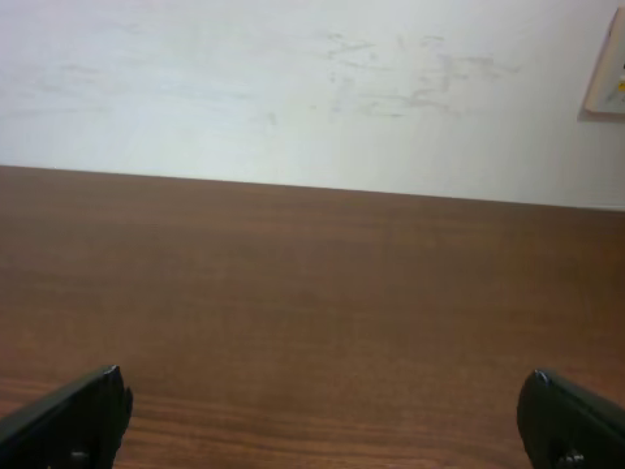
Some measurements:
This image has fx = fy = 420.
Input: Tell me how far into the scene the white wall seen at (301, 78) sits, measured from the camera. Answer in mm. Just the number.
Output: 553
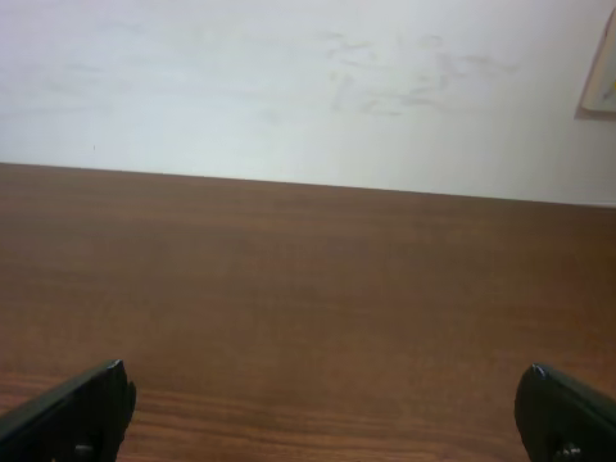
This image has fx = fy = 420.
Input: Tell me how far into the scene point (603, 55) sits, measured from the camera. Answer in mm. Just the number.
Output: 504
